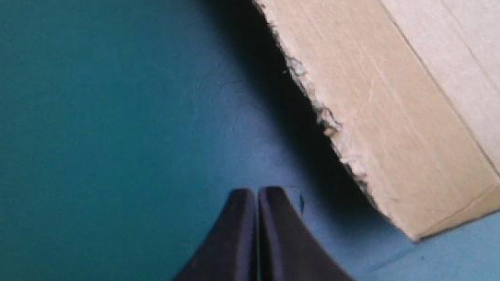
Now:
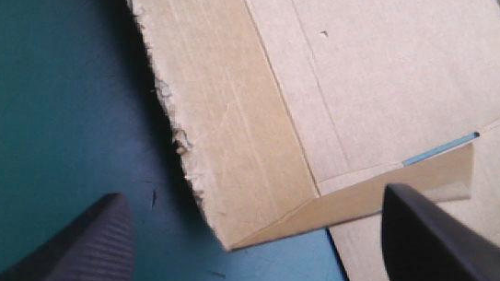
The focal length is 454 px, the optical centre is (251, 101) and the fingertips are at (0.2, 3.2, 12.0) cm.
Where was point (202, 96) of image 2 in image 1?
[340, 71]
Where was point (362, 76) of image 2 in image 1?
out of view
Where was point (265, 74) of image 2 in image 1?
[404, 49]
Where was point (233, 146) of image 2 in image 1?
[388, 123]
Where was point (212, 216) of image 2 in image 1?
[383, 203]
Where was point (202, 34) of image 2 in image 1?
[326, 10]
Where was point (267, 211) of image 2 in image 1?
[448, 197]
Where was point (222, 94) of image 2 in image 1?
[363, 69]
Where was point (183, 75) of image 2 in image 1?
[315, 50]
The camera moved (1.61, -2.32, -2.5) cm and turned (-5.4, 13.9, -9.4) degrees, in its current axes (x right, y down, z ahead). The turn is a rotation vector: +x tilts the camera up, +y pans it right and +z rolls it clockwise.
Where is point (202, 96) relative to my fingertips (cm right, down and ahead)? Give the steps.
Match in image 1: (340, 71)
Lens distortion: small
Corrected for the turn = (340, 71) rotated by (5.4, -13.9, 9.4) degrees = (237, 34)
Disparity in y = 34 − 96 = -62 px
Pixels from centre = 34 − 101 = -67 px
Depth = (focal length × move down − pixels from centre × move ahead) / disparity = (454 × (-2.32) − (-67) × (-2.5)) / (-62) = (-1053.28 − 167.5) / (-62) = -1220.78 / (-62) = 19.7 cm
Right of the camera = (x − centre x) × depth / focal length = (202 − 251) × 19.7 / 454 = -2.1 cm
Down from the camera = (y − centre y) × depth / focal length = (96 − 101) × 19.7 / 454 = -0.2 cm
Offset = (right, down, depth) − fingertips = (-2.1, -0.2, 19.7) − (0.2, 3.2, 12.0) = (-2.3, -3.4, 7.7) cm
Is that point where the fingertips would close? no
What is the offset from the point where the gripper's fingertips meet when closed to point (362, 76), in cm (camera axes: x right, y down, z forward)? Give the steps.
Match in image 1: out of view, so can't triangulate
Estimated depth ≈ 28.1 cm
Right of the camera = (x − centre x) × depth / focal length = (362 − 251) × 28.1 / 454 = 6.9 cm
Down from the camera = (y − centre y) × depth / focal length = (76 − 101) × 28.1 / 454 = -1.5 cm
Offset = (right, down, depth) − fingertips = (6.9, -1.5, 28.1) − (0.2, 3.2, 12.0) = (6.7, -4.7, 16.1) cm
Is that point where the fingertips would close? no
